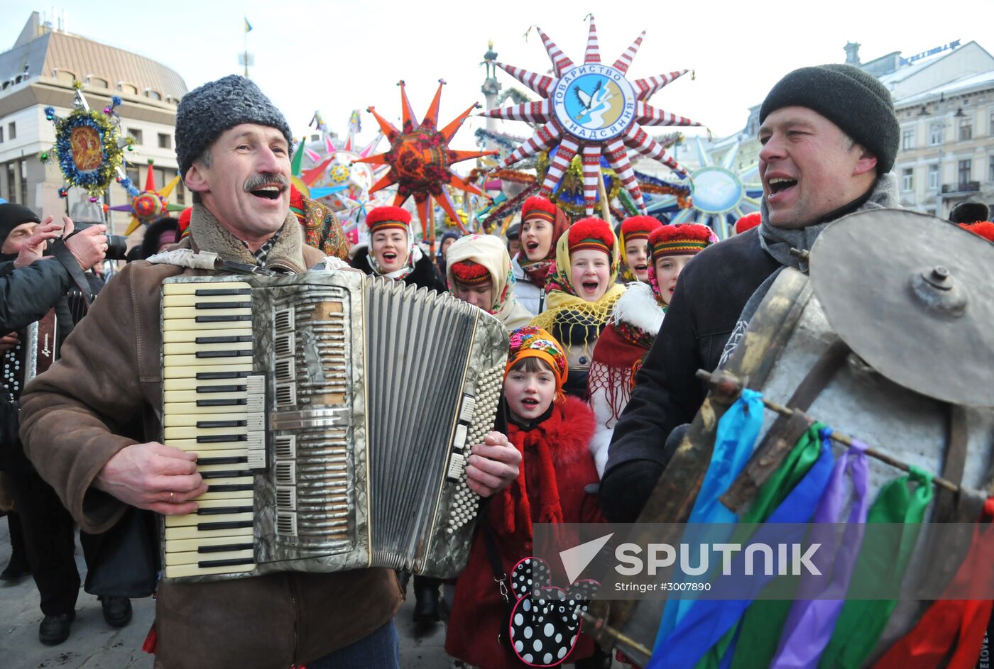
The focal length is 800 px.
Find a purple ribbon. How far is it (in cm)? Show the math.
Position in the image: (829, 561)
Endpoints: (797, 668), (861, 442)
Apparent size = √((861 − 797)² + (668 − 442)²) = 235 px
True size ≈ 31.9 cm
Distance from the camera = focal length × true size / apparent size = 800 × 31.9 / 235 = 108.6 cm
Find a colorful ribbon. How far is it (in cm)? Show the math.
Position in the image: (717, 484)
Endpoints: (655, 650), (752, 390)
Apparent size = √((752 − 655)² + (650 − 390)²) = 278 px
True size ≈ 38.7 cm
Distance from the camera = focal length × true size / apparent size = 800 × 38.7 / 278 = 111.4 cm
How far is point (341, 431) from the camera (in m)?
1.395
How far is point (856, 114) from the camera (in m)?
1.385
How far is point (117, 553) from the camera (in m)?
1.486
